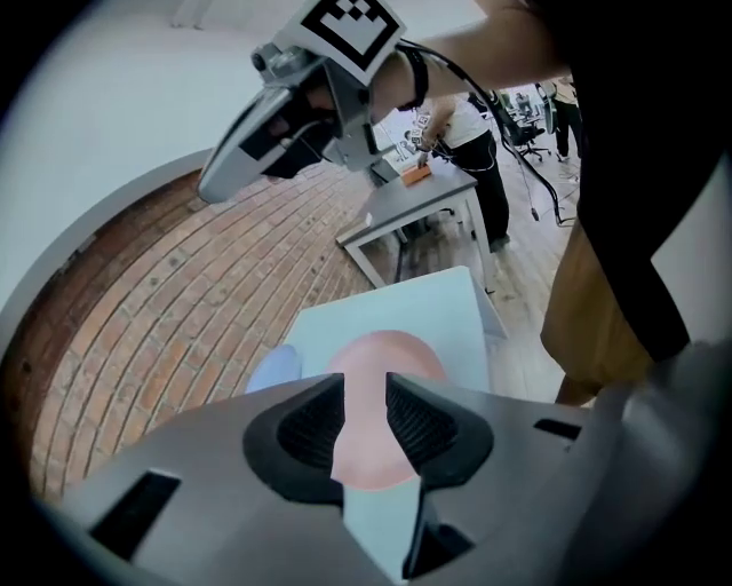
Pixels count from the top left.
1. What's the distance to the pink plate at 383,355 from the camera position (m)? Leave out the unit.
0.316
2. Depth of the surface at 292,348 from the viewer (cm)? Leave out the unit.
47.8
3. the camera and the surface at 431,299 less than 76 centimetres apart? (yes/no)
Yes
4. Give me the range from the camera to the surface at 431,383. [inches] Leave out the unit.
3.4
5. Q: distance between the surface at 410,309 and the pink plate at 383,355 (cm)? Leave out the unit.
11.6
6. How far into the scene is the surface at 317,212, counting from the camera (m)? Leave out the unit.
0.998
